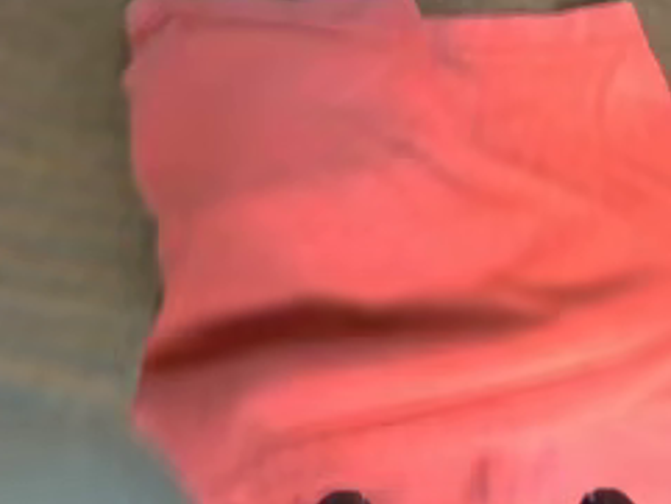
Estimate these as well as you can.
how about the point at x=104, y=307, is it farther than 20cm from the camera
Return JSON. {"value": true}
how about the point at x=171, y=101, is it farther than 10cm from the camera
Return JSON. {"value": true}
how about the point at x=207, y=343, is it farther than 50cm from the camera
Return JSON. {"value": false}
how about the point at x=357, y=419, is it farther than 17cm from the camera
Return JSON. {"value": true}
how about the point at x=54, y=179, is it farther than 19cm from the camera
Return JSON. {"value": true}
